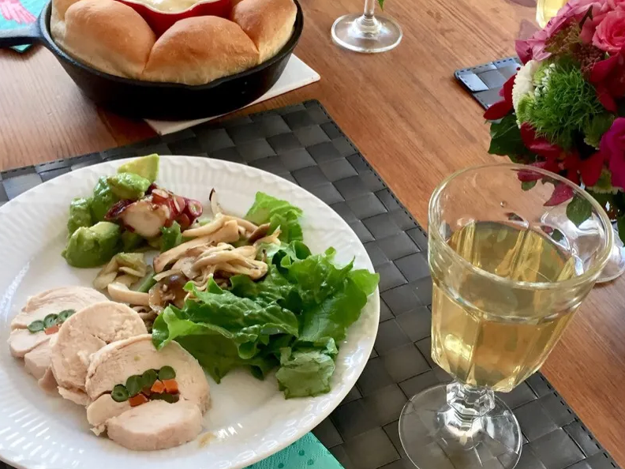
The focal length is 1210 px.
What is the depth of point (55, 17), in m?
0.937
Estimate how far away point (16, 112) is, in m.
0.945
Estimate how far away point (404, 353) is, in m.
0.797
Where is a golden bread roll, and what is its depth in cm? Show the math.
Pixel: (200, 51)
Opposite edges: (147, 61), (252, 43)
Size in the image = √((252 - 147)² + (61 - 43)²) = 107 px
True size ≈ 8.0 cm
Depth = focal length · true size / size in the image = 1210 · 8.0 / 107 = 90.5 cm
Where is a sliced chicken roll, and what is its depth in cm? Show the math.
Pixel: (147, 395)
Opposite edges: (87, 377), (205, 410)
Size in the image = √((205 - 87)² + (410 - 377)²) = 123 px
True size ≈ 7.3 cm
Depth = focal length · true size / size in the image = 1210 · 7.3 / 123 = 71.8 cm
